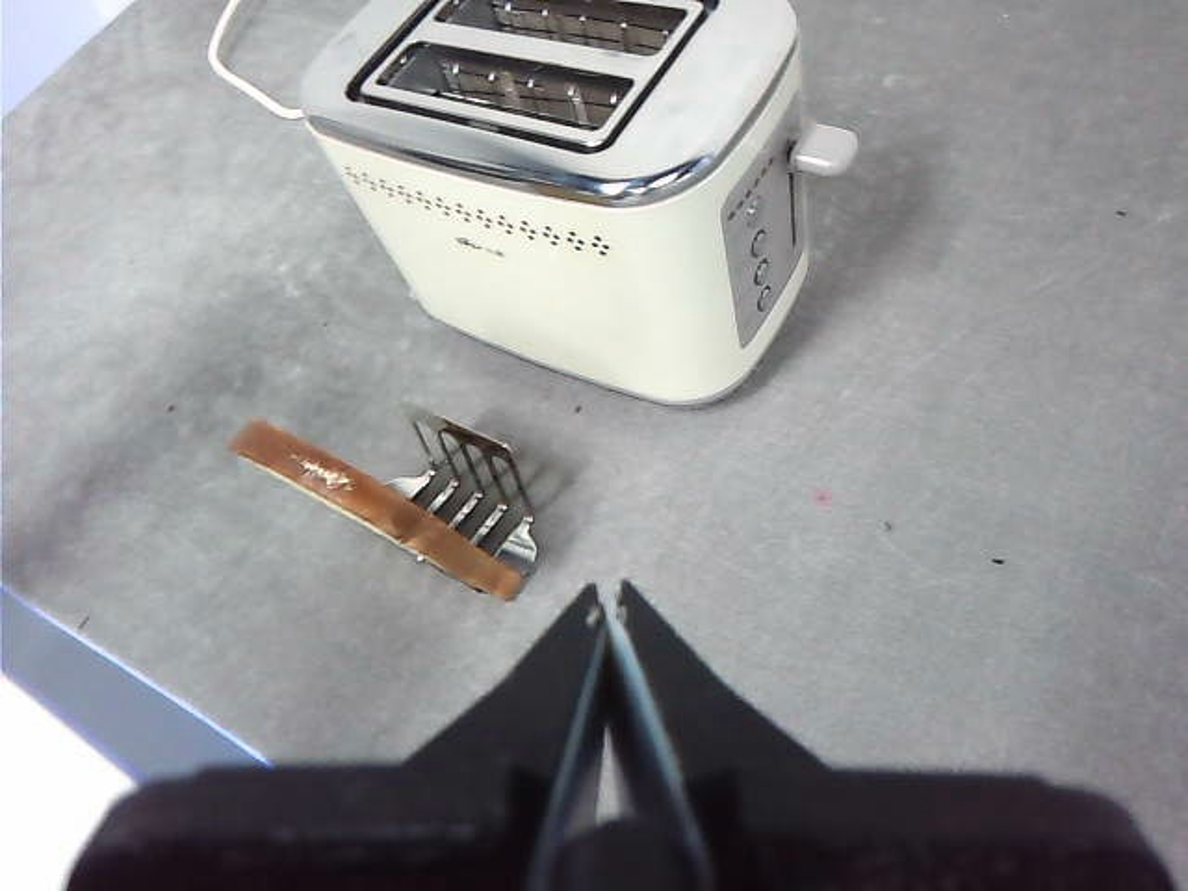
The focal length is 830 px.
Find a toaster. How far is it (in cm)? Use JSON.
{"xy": [594, 195], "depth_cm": 35.4}
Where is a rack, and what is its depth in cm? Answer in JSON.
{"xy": [474, 494], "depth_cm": 49.4}
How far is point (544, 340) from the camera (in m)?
0.486
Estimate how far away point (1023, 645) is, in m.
0.390
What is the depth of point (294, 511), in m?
0.523
